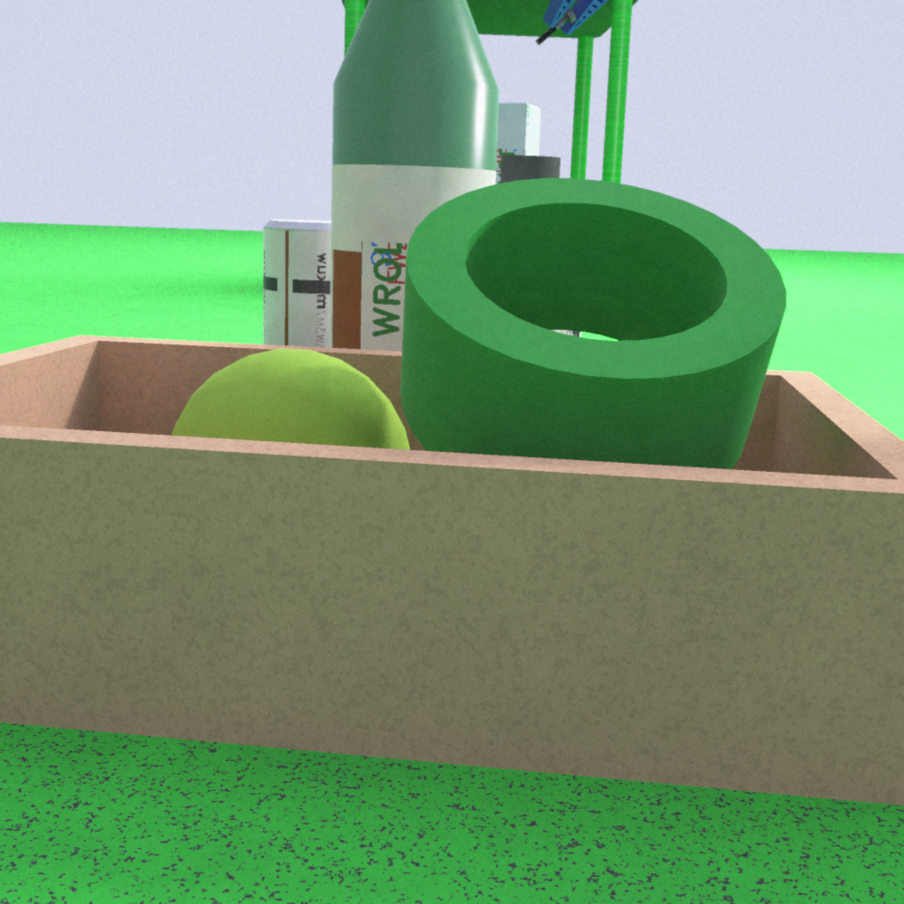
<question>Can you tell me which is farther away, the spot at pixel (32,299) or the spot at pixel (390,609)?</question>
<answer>spot at pixel (32,299)</answer>
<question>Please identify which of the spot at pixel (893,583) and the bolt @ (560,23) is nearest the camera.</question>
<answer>spot at pixel (893,583)</answer>
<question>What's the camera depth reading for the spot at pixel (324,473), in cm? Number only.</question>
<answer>26.5</answer>
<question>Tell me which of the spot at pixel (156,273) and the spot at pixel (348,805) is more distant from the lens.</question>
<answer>spot at pixel (156,273)</answer>
